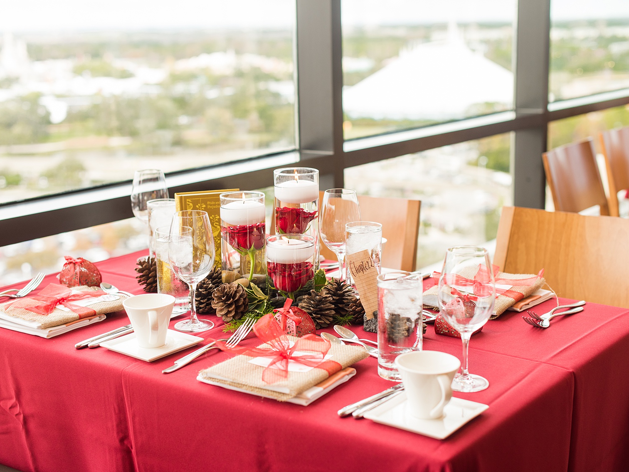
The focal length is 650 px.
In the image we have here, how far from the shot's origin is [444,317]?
99 centimetres

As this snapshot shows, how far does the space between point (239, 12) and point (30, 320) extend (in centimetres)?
159

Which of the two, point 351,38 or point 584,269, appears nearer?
point 584,269

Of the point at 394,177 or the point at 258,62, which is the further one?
the point at 394,177

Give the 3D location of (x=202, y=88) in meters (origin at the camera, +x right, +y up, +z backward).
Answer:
(-0.41, 0.54, -2.36)

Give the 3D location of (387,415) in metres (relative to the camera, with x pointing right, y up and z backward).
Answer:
(0.10, -0.25, -0.88)

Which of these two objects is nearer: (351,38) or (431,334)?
(431,334)

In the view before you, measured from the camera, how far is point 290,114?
258 cm

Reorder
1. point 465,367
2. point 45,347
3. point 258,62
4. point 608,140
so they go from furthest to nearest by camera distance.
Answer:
point 608,140 > point 258,62 > point 45,347 > point 465,367

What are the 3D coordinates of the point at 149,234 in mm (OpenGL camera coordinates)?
(-401, 4, -1565)

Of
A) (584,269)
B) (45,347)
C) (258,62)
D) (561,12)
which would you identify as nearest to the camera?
(45,347)

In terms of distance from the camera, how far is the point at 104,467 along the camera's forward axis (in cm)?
115

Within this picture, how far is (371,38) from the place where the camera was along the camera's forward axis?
9.86ft

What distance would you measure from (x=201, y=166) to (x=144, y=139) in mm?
221

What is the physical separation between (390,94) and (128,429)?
231cm

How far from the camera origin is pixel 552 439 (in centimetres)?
101

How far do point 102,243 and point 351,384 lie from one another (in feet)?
4.27

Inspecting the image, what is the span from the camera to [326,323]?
1233 mm

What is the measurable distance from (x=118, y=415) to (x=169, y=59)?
1.47 meters

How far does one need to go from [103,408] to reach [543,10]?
323 centimetres

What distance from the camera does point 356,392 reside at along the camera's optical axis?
38.4 inches

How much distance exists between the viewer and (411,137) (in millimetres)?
2884

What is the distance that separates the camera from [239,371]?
3.28 feet
